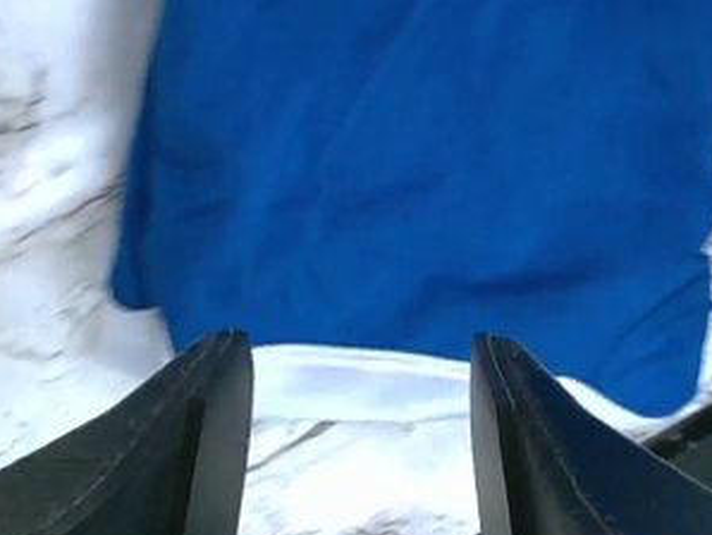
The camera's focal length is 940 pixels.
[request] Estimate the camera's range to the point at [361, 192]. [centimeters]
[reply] 22.2 centimeters
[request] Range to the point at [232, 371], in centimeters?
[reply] 13.0 centimeters
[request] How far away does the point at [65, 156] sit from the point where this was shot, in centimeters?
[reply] 19.8 centimeters
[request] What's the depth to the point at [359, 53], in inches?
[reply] 8.2 inches
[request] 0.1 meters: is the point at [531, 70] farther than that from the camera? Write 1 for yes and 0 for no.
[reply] 1
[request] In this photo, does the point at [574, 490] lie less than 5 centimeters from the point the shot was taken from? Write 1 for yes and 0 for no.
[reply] 0
